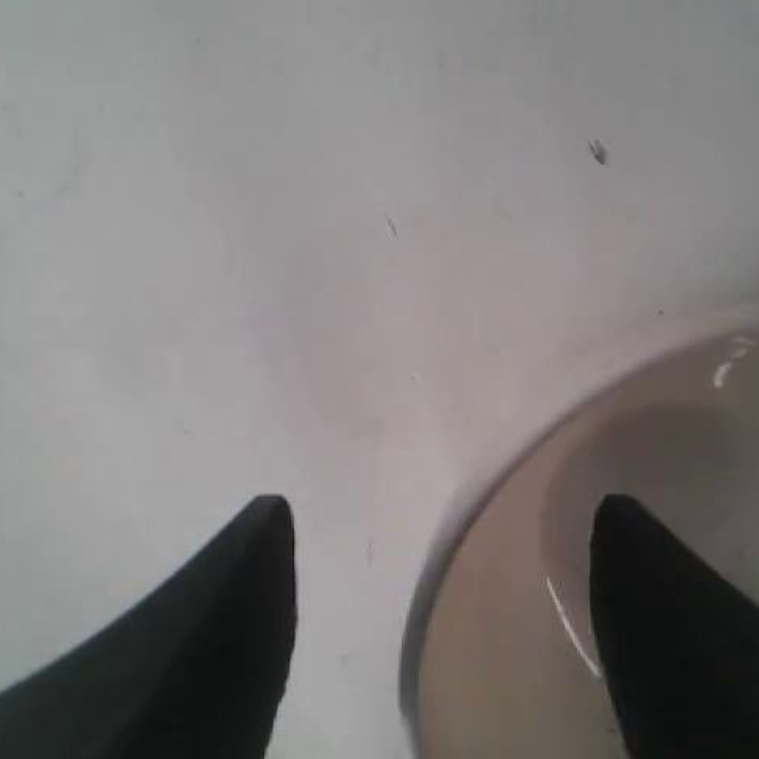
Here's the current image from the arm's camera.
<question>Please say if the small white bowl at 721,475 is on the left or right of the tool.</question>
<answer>Right.</answer>
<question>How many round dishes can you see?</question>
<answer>I can see one round dish, partly cut off by the edge of the view.</answer>
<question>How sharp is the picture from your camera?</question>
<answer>It is rather soft and grainy, with little fine detail.</answer>
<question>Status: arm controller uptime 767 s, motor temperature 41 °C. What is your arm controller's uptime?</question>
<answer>My arm controller's uptime is 767 s.</answer>
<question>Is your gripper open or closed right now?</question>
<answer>It is open, with a clear gap between the two dark fingers.</answer>
